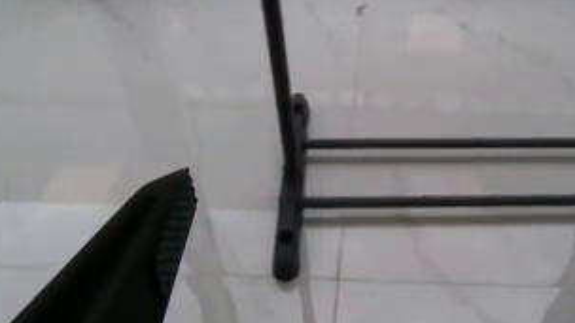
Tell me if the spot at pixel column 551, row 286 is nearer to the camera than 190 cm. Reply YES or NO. YES
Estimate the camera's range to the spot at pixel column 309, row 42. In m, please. 1.40 m
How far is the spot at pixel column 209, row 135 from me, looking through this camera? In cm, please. 120 cm
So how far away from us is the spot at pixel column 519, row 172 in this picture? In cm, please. 106 cm
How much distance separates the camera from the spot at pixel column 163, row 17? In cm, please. 152 cm
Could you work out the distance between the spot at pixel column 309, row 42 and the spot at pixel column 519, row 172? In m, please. 0.57 m
